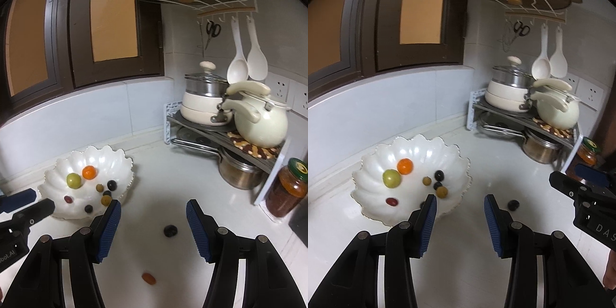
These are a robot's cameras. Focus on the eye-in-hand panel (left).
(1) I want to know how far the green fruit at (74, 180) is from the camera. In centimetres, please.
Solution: 37 cm.
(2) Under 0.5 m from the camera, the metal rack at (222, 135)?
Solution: Yes.
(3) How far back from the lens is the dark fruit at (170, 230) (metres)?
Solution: 0.27 m.
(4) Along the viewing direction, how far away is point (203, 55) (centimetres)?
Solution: 41 cm.
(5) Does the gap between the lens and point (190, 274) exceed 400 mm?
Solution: No.
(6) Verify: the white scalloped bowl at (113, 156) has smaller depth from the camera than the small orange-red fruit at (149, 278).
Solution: No.
